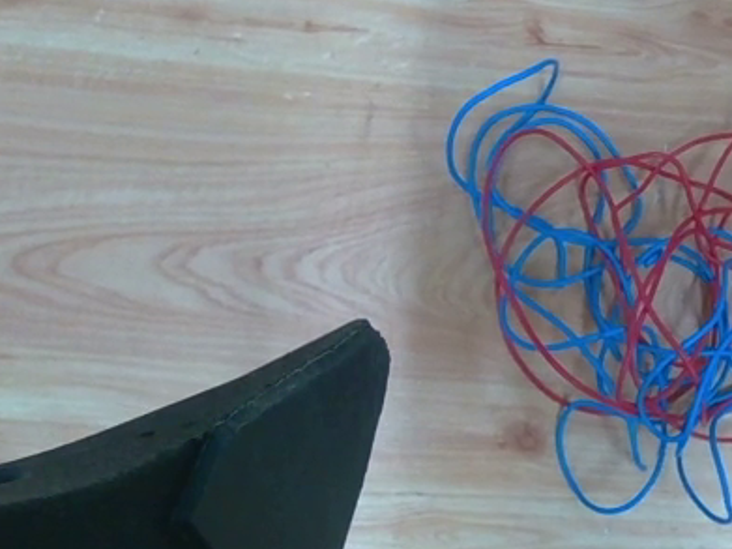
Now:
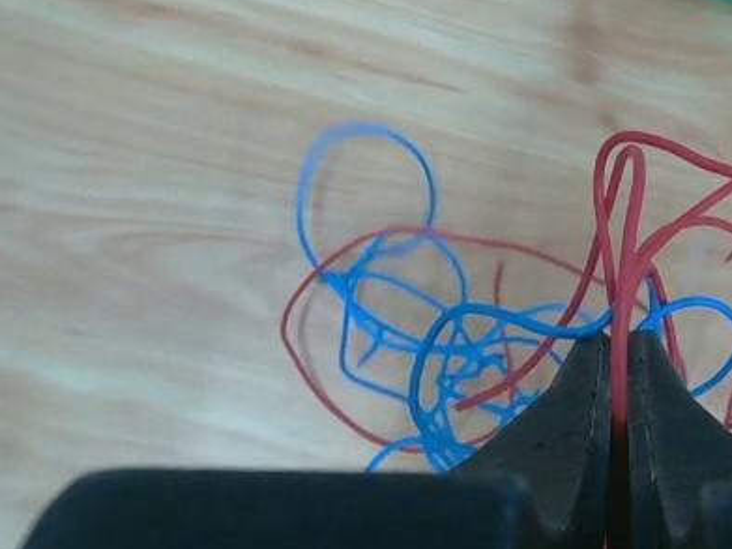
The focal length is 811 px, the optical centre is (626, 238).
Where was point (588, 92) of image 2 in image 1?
[509, 8]
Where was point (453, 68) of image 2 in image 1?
[350, 6]
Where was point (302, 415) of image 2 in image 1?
hidden
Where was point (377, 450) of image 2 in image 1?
hidden
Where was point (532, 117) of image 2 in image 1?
[449, 46]
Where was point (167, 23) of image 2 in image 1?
[26, 11]
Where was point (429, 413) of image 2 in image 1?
hidden
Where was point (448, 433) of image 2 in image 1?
hidden
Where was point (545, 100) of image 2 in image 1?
[461, 24]
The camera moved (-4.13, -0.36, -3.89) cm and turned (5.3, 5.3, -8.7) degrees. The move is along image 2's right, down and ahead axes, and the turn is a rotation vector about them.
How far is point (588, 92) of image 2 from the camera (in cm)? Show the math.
Same point in image 1: (509, 8)
Lens distortion: small
With the camera's turn undone = (509, 8) rotated by (-5.3, -5.3, 8.7) degrees = (466, 64)
Parallax in x = 466 - 588 = -122 px
Pixels from centre = 466 - 626 = -160 px
Depth = (focal length · move right - pixels from centre · move ahead) / parallax = (811 · (-4.13) - (-160) · (-3.89)) / (-122) = (-3349.43 - 622.4) / (-122) = -3971.83 / (-122) = 32.6 cm
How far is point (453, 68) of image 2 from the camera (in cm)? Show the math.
Same point in image 1: (350, 6)
Lens distortion: small
With the camera's turn undone = (350, 6) rotated by (-5.3, -5.3, 8.7) degrees = (305, 34)
Parallax in x = 305 - 453 = -148 px
Pixels from centre = 305 - 626 = -321 px
Depth = (focal length · move right - pixels from centre · move ahead) / parallax = (811 · (-4.13) - (-321) · (-3.89)) / (-148) = (-3349.43 - 1248.69) / (-148) = -4598.12 / (-148) = 31.1 cm
